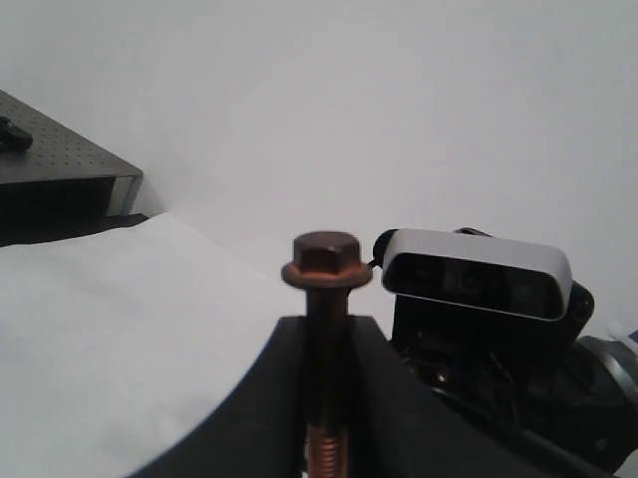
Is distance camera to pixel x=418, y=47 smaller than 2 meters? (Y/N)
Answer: Y
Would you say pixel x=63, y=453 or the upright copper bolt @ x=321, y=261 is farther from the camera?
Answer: pixel x=63, y=453
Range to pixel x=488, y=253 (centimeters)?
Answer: approx. 19.4 centimeters
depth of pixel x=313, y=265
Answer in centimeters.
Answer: approx. 10.2 centimeters
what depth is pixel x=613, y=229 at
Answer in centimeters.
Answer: approx. 64.6 centimeters
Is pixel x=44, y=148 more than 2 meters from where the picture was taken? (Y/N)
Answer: N
